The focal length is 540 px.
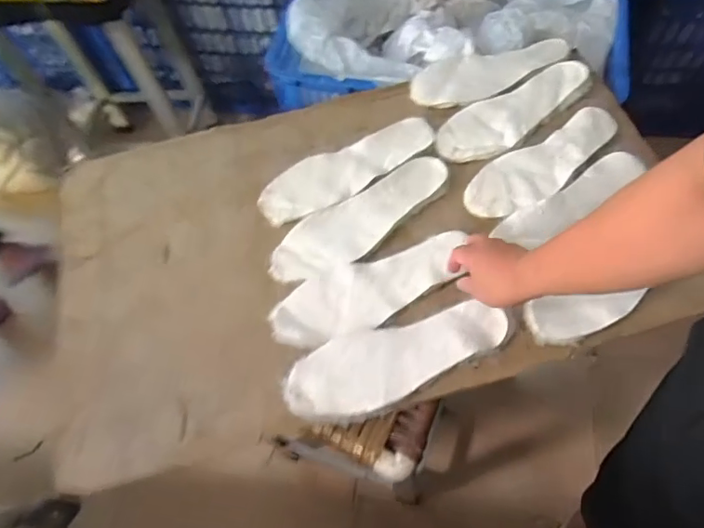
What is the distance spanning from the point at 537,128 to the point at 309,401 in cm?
51.2

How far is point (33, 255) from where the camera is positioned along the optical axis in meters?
1.308

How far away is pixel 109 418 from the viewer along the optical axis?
612mm

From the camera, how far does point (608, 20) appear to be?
0.901m

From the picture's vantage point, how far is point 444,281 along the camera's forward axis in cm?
65.6

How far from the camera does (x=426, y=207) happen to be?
71.6 cm

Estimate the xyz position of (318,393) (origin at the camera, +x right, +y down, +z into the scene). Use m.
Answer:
(-0.037, 0.146, 0.608)

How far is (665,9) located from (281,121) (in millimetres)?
888

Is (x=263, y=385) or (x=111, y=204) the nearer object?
(x=263, y=385)

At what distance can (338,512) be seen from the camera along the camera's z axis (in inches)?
44.87

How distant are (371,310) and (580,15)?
2.212ft

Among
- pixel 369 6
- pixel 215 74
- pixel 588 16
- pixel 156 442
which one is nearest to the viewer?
pixel 156 442

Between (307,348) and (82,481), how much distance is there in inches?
10.89

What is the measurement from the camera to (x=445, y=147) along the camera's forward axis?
0.762 metres

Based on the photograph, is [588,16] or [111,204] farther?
[588,16]

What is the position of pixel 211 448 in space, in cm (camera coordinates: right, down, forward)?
(-15.9, 21.1, 62.3)

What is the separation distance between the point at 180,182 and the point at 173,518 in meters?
0.825

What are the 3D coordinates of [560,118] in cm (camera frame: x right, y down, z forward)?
(31.3, -21.8, 78.5)

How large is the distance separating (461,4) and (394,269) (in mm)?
588

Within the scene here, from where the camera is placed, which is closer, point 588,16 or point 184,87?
point 588,16

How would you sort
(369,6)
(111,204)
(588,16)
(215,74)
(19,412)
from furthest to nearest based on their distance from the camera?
(215,74) → (19,412) → (369,6) → (588,16) → (111,204)

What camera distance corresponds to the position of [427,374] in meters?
0.610

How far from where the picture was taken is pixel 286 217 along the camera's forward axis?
0.731 m
